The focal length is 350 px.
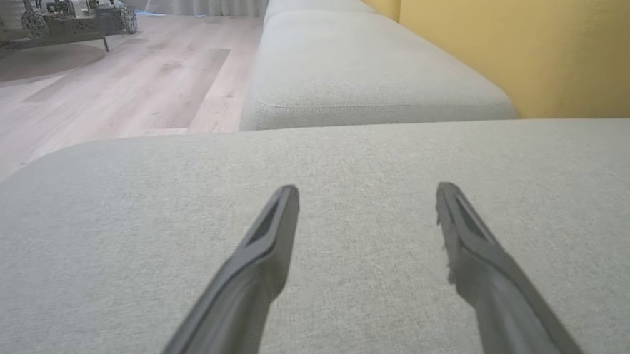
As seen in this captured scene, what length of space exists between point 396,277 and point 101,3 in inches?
121.67

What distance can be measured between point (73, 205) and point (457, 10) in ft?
3.484

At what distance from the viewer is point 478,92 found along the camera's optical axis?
67.8cm

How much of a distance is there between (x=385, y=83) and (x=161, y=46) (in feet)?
7.105

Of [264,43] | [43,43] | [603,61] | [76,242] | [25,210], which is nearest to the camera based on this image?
[76,242]

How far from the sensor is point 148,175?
367mm

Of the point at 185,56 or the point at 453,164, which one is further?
the point at 185,56

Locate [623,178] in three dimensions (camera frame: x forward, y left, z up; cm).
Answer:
(32.3, -32.6, -0.2)

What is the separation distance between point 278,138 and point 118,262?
0.224 m

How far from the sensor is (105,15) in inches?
101.38

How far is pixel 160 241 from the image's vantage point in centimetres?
28.1

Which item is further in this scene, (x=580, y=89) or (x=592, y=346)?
(x=580, y=89)

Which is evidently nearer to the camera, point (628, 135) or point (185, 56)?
point (628, 135)

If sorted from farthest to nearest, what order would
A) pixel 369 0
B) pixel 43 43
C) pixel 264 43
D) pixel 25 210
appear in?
pixel 43 43
pixel 369 0
pixel 264 43
pixel 25 210

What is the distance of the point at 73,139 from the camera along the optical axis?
127.2 cm

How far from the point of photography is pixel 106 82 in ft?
5.824

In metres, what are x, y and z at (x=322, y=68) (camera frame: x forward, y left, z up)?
(0.727, -0.016, 0.226)

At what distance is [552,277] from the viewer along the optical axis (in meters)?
0.229

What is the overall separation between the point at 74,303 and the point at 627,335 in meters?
0.351

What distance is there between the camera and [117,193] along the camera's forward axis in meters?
0.344

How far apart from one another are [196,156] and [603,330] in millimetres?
389

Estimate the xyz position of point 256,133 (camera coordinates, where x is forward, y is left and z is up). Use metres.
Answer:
(0.470, 0.076, 0.058)

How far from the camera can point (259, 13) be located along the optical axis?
11.719 feet
